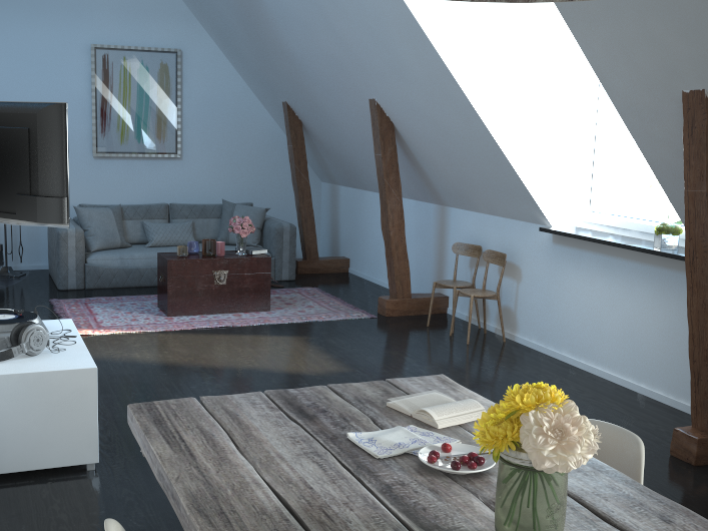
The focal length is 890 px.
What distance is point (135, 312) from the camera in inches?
299

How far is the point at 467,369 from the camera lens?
620 centimetres

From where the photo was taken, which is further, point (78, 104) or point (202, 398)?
point (78, 104)

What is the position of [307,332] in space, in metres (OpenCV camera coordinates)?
(-0.37, 0.53, 7.12)

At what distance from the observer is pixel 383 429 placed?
2.63 metres

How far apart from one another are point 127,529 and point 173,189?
6765 millimetres

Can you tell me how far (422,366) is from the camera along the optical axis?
20.5 feet

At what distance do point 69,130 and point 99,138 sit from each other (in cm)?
32

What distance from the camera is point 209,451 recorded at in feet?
7.83

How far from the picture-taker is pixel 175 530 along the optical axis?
361 centimetres

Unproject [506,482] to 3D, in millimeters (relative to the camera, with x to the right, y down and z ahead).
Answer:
(313, 447, 1839)

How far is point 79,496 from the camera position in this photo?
3894 mm

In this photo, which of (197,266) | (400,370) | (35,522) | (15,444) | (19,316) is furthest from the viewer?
(197,266)

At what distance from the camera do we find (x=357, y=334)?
23.3ft

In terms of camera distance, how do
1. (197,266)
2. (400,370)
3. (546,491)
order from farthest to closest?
(197,266) → (400,370) → (546,491)

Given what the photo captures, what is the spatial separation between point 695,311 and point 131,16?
7.08 metres

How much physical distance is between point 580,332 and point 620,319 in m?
0.43

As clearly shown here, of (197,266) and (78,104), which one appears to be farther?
(78,104)

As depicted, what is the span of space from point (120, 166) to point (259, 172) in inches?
63.4

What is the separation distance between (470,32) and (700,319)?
2.59 metres

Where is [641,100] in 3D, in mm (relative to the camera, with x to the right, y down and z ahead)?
(1477, -847, 4635)

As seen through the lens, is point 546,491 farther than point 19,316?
No

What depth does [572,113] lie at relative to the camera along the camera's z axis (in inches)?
256
